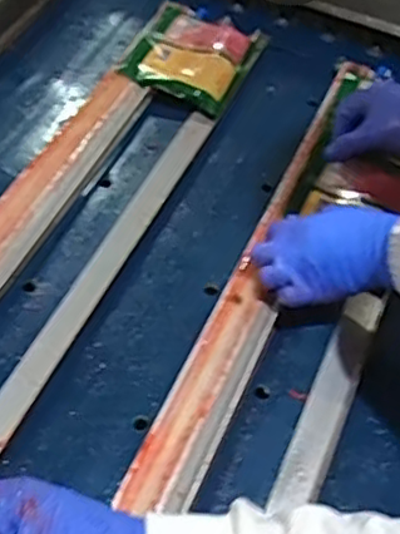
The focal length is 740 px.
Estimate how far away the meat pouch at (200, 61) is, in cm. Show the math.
Endpoints: (146, 28), (244, 75)
Real size: about 13.0 cm
Size in the image = sqrt((244 - 146)^2 + (75 - 28)^2) = 109 px
Distance = focal length * real size / size in the image = 740 * 13.0 / 109 = 88.3 cm
